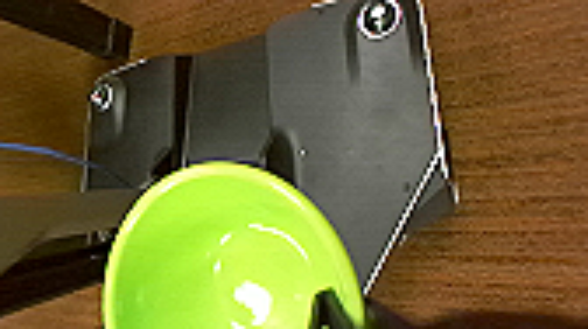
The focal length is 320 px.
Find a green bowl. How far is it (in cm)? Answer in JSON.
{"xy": [229, 253], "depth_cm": 16.8}
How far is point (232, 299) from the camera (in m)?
0.16
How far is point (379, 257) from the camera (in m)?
0.39
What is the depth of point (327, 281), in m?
0.14
